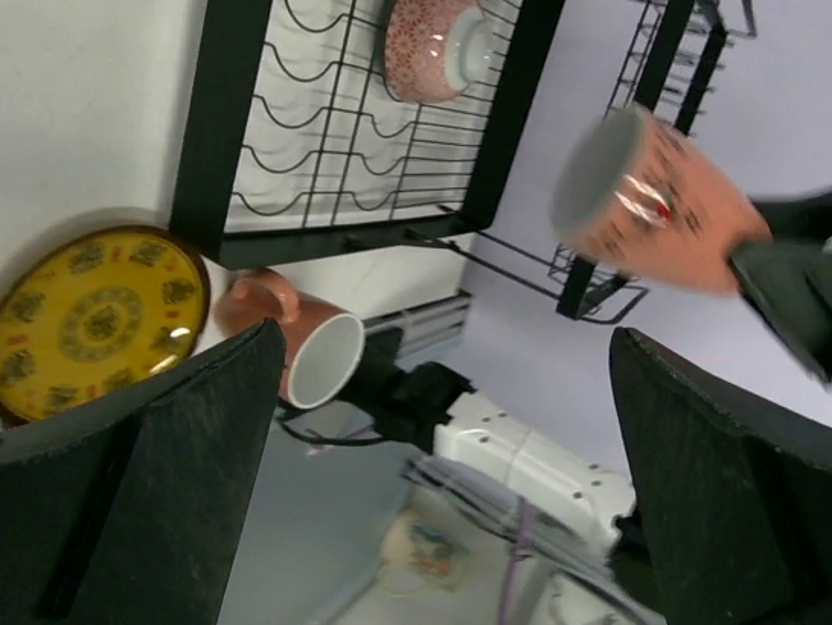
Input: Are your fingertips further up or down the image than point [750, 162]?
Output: Down.
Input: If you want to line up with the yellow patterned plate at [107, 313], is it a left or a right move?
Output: left
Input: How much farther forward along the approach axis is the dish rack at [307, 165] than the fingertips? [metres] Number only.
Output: 0.283
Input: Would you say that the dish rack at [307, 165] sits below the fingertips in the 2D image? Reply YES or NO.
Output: NO.
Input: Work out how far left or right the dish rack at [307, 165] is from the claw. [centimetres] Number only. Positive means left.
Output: 12.8
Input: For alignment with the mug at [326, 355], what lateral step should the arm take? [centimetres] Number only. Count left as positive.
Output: 11.4
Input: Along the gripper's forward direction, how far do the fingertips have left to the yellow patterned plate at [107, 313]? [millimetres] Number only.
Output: 141
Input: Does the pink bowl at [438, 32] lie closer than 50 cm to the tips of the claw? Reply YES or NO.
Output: YES.
